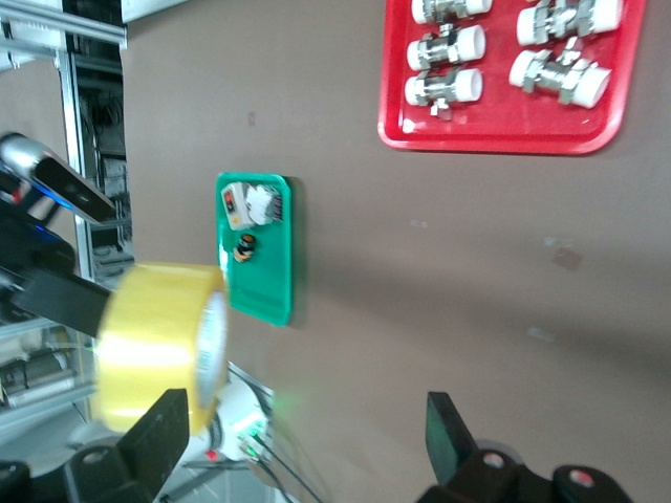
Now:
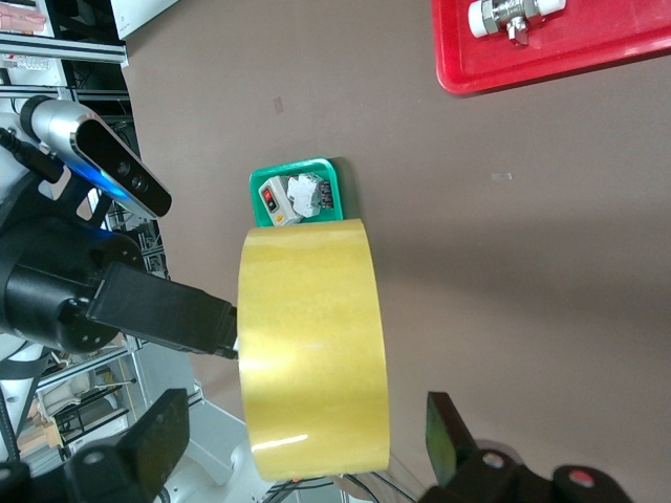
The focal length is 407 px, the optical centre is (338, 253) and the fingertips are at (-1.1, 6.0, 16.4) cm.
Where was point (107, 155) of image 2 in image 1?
[57, 180]
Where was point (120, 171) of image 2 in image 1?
[68, 190]
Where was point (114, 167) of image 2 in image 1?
[63, 188]
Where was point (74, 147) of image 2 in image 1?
[31, 174]
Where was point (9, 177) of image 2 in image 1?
out of view
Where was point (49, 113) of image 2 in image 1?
[16, 148]
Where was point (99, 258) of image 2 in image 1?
[36, 257]
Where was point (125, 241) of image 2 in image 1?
[62, 244]
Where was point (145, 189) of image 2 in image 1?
[89, 203]
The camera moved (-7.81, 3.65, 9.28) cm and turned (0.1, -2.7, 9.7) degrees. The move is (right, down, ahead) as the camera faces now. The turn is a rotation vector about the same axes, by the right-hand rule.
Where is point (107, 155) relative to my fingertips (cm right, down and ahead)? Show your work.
Match in image 1: (57, 180)
Lens distortion: small
With the camera's turn undone = (57, 180) rotated by (-0.1, 2.7, -9.7) degrees = (77, 228)
Disparity in y = 228 − 155 = 73 px
Pixels from centre = 228 − 253 = -25 px
Depth = (focal length × move down − pixels from centre × move ahead) / disparity = (407 × 3.65 − (-25) × 9.28) / 73 = (1485.55 − (-232)) / 73 = 1717.55 / 73 = 23.5 cm
Right of the camera = (x − centre x) × depth / focal length = (107 − 338) × 23.5 / 407 = -13.3 cm
Down from the camera = (y − centre y) × depth / focal length = (155 − 253) × 23.5 / 407 = -5.7 cm
From the fingertips = (right, down, depth) − fingertips = (-13.3, -5.7, 23.5) − (-1.1, 6.0, 16.4) = (-12.2, -11.7, 7.1) cm
Between the fingers? no
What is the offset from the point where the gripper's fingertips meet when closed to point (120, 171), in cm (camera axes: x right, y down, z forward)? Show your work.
Match in image 1: (68, 190)
Lens distortion: small
With the camera's turn undone = (68, 190) rotated by (-0.1, 2.7, -9.7) degrees = (88, 236)
Disparity in y = 236 − 171 = 65 px
Pixels from centre = 236 − 253 = -17 px
Depth = (focal length × move down − pixels from centre × move ahead) / disparity = (407 × 3.65 − (-17) × 9.28) / 65 = (1485.55 − (-157.76)) / 65 = 1643.31 / 65 = 25.3 cm
Right of the camera = (x − centre x) × depth / focal length = (120 − 338) × 25.3 / 407 = -13.6 cm
Down from the camera = (y − centre y) × depth / focal length = (171 − 253) × 25.3 / 407 = -5.1 cm
From the fingertips = (right, down, depth) − fingertips = (-13.6, -5.1, 25.3) − (-1.1, 6.0, 16.4) = (-12.5, -11.1, 8.9) cm
Between the fingers? no
